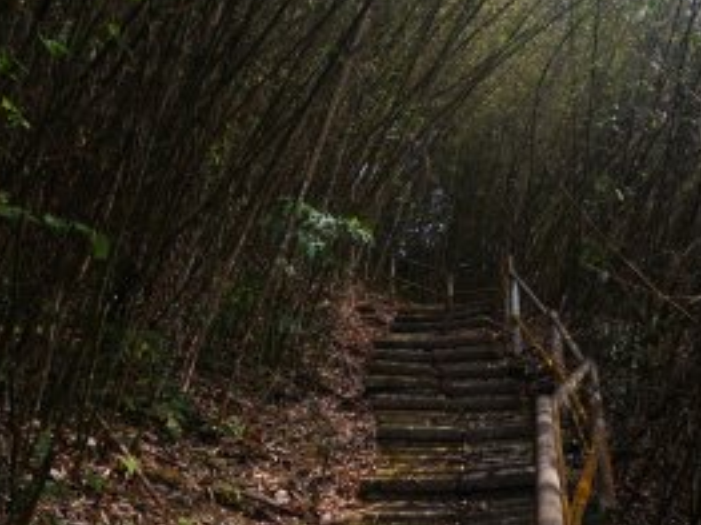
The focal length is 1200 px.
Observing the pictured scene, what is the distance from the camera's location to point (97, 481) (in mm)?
3966

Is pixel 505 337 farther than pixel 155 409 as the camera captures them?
Yes

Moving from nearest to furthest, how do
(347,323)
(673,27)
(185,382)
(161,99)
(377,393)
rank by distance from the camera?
(161,99)
(185,382)
(673,27)
(377,393)
(347,323)

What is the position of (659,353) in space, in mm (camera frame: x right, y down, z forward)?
(1403, 414, 5521)

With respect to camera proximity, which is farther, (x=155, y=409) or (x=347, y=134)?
(x=347, y=134)

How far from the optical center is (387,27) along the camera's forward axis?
6.66m

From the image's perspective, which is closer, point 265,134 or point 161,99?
point 161,99

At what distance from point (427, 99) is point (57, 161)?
5143mm

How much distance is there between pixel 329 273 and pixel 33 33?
5029 mm

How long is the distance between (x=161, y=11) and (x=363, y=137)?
3.85 metres

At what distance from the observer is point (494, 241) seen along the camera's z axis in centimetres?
1167

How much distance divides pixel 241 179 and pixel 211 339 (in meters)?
1.83

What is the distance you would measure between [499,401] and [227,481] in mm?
2280

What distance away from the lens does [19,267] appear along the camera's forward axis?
345 centimetres

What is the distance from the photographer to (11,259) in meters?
3.42

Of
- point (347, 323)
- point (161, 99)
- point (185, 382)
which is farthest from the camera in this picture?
point (347, 323)

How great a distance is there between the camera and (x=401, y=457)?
6.04 meters

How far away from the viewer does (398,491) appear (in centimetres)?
537

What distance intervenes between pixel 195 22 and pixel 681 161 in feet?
9.97

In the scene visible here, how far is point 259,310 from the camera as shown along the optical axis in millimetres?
6561

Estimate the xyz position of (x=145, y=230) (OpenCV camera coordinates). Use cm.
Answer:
(-64, -10, 375)

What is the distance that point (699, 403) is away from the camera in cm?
361

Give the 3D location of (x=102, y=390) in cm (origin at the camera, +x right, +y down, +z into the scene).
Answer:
(-80, 41, 382)
